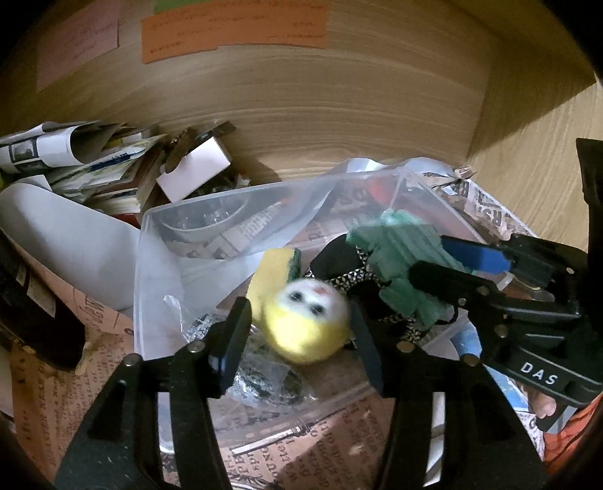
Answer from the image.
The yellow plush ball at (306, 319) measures 4.4 centimeters across.
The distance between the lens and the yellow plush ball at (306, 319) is 10.2 centimeters.
